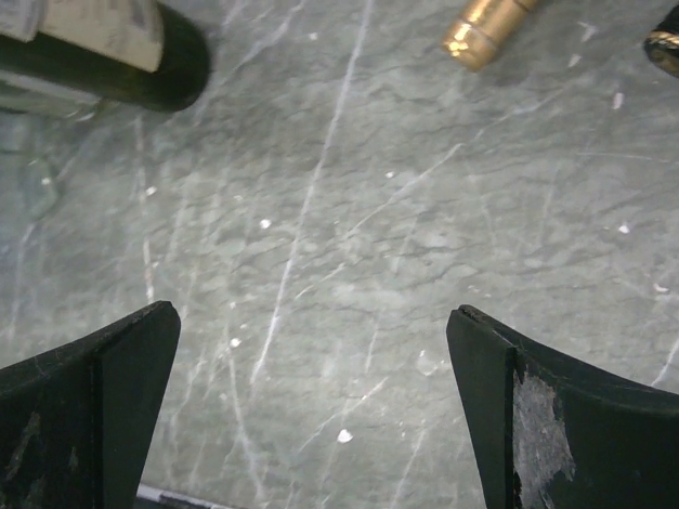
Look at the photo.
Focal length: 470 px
<question>Of left or right, which half of the picture contains the gold foil cap located at (485, 31)?</question>
<answer>right</answer>
<question>Loading items starting from the right side of the image, is the dark wine bottle located at (119, 49) loaded after or before the gold foil cap located at (485, 31)?</question>
<answer>after</answer>
